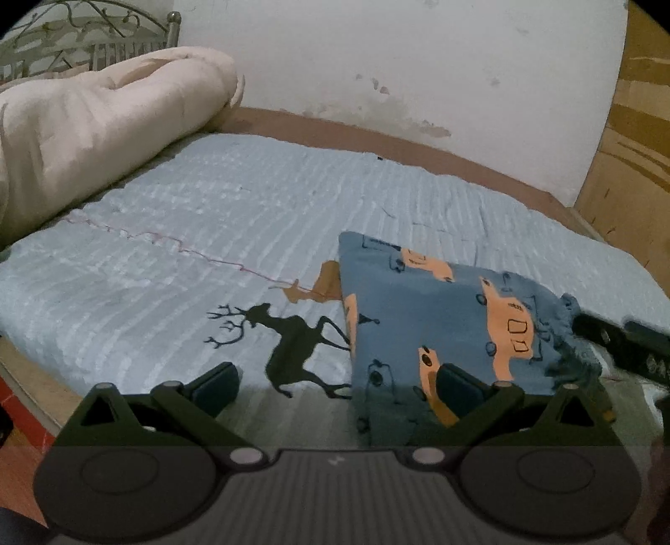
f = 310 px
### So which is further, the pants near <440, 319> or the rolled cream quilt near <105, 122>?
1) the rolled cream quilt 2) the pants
1

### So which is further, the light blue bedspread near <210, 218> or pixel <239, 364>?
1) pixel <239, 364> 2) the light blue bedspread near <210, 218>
2

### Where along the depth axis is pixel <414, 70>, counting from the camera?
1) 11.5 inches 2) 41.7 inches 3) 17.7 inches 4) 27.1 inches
2

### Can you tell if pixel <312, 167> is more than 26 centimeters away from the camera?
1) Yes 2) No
1

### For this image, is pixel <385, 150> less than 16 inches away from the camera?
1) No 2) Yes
1

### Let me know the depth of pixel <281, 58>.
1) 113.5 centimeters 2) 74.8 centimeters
1

